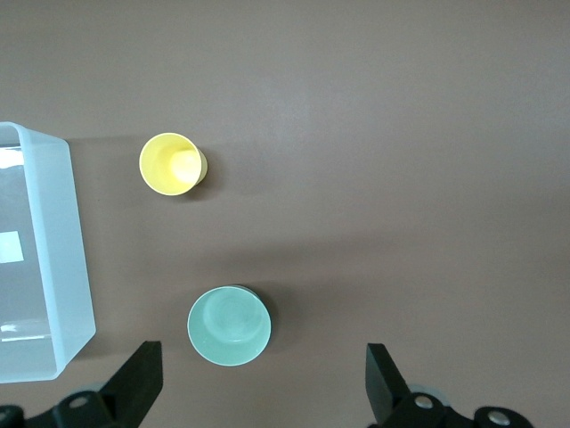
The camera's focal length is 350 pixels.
1. Q: fingertip offset to the yellow cup seen at x=173, y=165 in gripper frame in cm?
Left by 15.6 cm; up by 10.8 cm; forward by 34.5 cm.
2. Determine if the mint-green bowl seen at x=228, y=318 is positioned left of the end effector.
Yes.
3. How far forward of the tool tip is the mint-green bowl seen at x=228, y=318, along the tool axis in cm?
36.9 cm.
